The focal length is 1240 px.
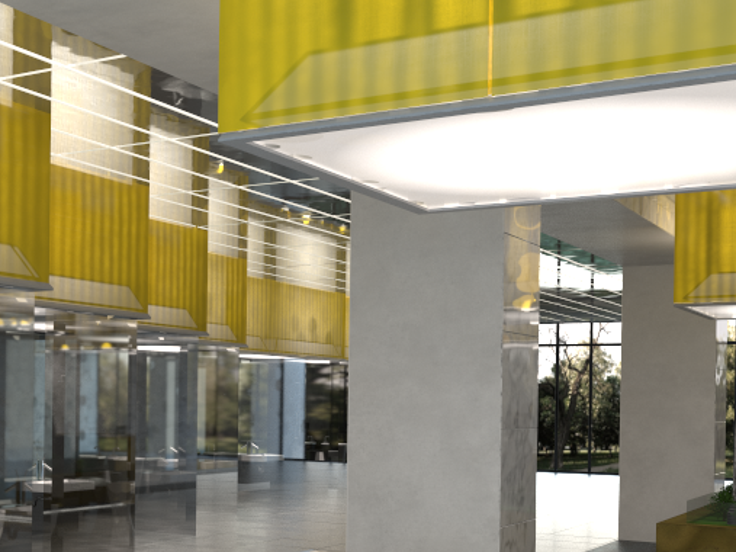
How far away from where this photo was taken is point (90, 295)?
17634 mm

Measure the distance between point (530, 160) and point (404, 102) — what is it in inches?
68.1

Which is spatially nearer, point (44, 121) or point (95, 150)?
point (44, 121)

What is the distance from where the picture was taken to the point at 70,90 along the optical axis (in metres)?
13.2

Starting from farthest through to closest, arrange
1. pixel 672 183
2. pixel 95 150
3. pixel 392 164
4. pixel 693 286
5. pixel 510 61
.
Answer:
1. pixel 693 286
2. pixel 95 150
3. pixel 672 183
4. pixel 392 164
5. pixel 510 61

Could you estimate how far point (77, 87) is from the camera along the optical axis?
1312cm

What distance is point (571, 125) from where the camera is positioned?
7.63 m

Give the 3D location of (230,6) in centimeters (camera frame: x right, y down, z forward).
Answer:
(-80, -158, 755)

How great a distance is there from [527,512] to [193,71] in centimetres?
649

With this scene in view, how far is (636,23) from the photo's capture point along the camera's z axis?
6741 millimetres

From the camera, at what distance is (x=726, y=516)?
21.1 meters

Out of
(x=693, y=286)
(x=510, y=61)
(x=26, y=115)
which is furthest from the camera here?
(x=693, y=286)

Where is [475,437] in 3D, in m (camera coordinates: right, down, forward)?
(1.06, 1.68, 13.68)

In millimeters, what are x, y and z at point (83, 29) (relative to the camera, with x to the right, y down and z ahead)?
(-2059, -1860, 9306)

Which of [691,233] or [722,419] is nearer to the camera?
[691,233]

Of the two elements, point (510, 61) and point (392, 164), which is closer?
point (510, 61)

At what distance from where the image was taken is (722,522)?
2113 centimetres

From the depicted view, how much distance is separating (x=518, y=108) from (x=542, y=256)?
2307 cm

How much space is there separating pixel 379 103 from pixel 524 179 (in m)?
2.39

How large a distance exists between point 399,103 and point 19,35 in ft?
17.4

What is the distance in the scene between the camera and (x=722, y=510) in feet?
69.4

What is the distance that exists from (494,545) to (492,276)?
275cm

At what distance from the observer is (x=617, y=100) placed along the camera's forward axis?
7.09 meters
